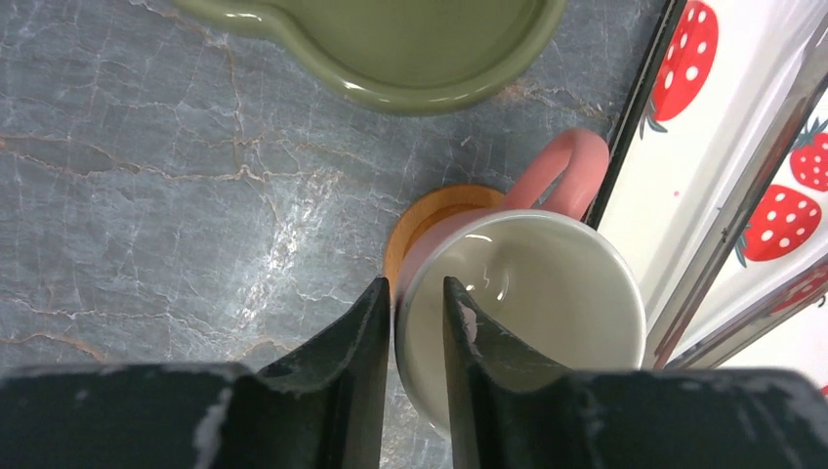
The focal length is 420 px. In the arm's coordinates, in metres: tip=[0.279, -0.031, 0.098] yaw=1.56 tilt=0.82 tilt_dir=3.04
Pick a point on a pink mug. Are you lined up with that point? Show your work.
Pink mug: at (544, 274)
Spot straight below the gripper: (402, 259)
Error right in the image ≈ 0.053 m
Error up in the image ≈ 0.002 m
Image right, in the arm's axes = (cos(yaw), sin(yaw)) = (cos(1.56), sin(1.56)) = (0.011, 1.000)
Image up, in the arm's axes = (-sin(yaw), cos(yaw)) = (-1.000, 0.011)
Move = error right × image right + error up × image up = 0.053 × (0.011, 1.000) + 0.002 × (-1.000, 0.011) = (-0.001, 0.053) m
New position = tip + move = (0.279, -0.031) + (-0.001, 0.053) = (0.278, 0.022) m
Length of the move = √((-0.001)² + 0.053²) = 0.053 m
Lined up (within 0.02 m)? 0.053 ≥ 0.02, so no
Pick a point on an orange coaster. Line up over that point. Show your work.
Orange coaster: at (461, 197)
Spot straight below the gripper: (402, 259)
Error right in the image ≈ 0.033 m
Error up in the image ≈ 0.033 m
Image right, in the arm's axes = (cos(yaw), sin(yaw)) = (cos(1.56), sin(1.56)) = (0.011, 1.000)
Image up, in the arm's axes = (-sin(yaw), cos(yaw)) = (-1.000, 0.011)
Move = error right × image right + error up × image up = 0.033 × (0.011, 1.000) + 0.033 × (-1.000, 0.011) = (-0.033, 0.033) m
New position = tip + move = (0.279, -0.031) + (-0.033, 0.033) = (0.246, 0.002) m
Length of the move = √((-0.033)² + 0.033²) = 0.047 m
Lined up already (within 0.02 m)? 0.047 ≥ 0.02, so no
